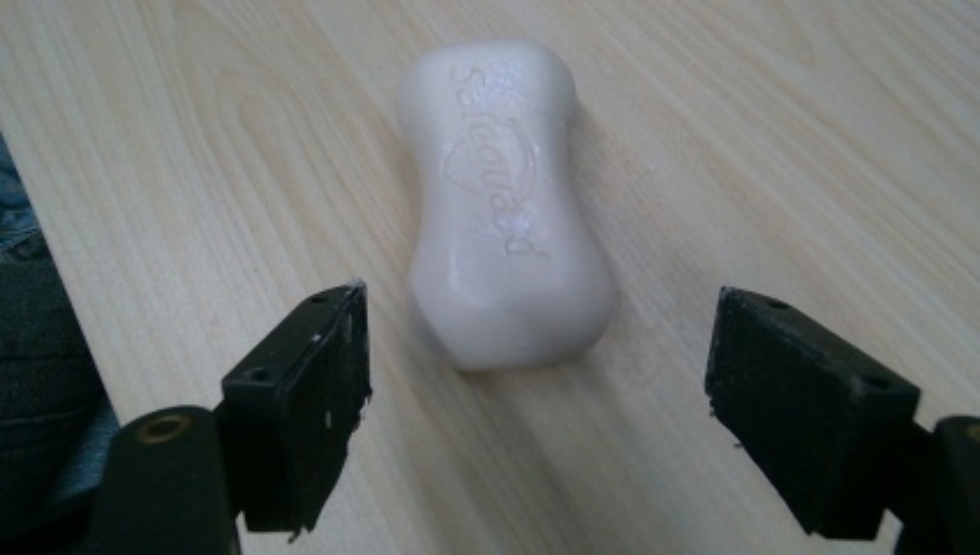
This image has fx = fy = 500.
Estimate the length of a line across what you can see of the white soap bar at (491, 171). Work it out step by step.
Physical span ≈ 8.8 cm
Endpoints: (470, 42), (524, 366)
Span in the image = √((524 - 470)² + (366 - 42)²) = 328 px
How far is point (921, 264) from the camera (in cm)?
14.8
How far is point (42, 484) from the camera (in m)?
0.187
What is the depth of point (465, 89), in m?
0.131
